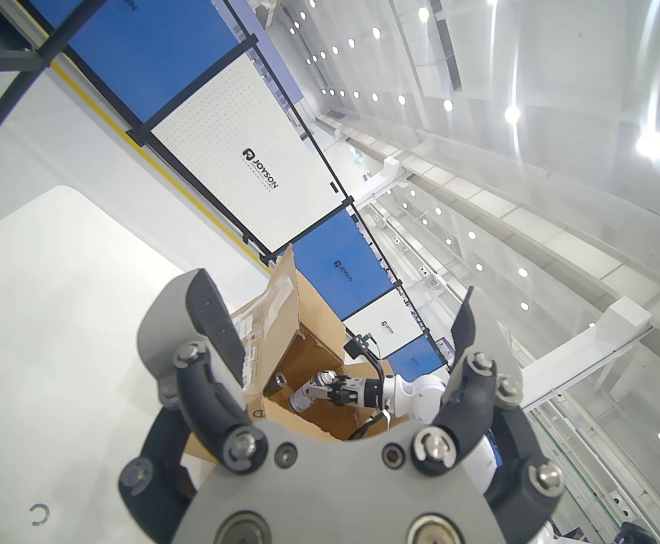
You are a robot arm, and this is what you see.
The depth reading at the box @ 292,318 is 1.1 feet.
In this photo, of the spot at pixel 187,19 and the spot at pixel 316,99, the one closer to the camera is the spot at pixel 187,19.
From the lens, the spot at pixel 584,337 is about 15.6 feet away.
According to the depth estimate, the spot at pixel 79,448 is 0.9 feet from the camera.
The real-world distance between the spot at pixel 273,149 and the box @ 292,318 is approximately 7.6 feet.
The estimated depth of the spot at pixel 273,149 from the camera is 7.5 feet.
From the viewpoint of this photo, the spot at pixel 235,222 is 8.5 feet away.
